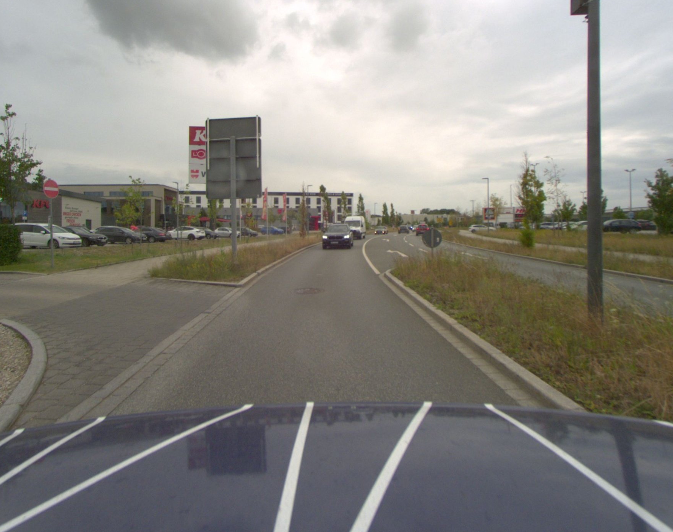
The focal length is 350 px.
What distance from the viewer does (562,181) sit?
28.8m

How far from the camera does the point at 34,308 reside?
21.3ft

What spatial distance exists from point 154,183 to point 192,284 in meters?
67.5

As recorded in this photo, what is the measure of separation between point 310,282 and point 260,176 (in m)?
6.60

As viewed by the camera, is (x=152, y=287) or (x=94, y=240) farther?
(x=94, y=240)

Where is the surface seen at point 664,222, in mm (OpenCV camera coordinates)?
(23610, -3280, 26995)

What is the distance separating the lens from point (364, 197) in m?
61.5

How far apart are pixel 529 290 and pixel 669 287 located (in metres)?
5.12

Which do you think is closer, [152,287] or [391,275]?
[152,287]

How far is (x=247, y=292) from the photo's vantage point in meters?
8.83

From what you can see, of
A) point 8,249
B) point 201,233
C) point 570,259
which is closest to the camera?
point 8,249

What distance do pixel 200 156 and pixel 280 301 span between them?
61.0 metres

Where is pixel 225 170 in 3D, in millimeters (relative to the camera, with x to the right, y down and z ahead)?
(-4875, -4146, 14465)

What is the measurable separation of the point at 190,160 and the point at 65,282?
57.2 meters

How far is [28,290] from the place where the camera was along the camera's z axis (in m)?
8.12

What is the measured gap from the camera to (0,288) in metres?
8.20

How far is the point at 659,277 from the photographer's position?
10.7 m

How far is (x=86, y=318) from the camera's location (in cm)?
607

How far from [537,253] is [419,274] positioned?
1103 cm

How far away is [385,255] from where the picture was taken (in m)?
18.7

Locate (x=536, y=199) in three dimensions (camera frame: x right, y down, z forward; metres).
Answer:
(10.35, -3.53, 18.78)

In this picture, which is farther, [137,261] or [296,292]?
[137,261]

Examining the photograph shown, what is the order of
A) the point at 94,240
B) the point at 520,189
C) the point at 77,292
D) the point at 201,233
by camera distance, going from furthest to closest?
1. the point at 201,233
2. the point at 94,240
3. the point at 520,189
4. the point at 77,292
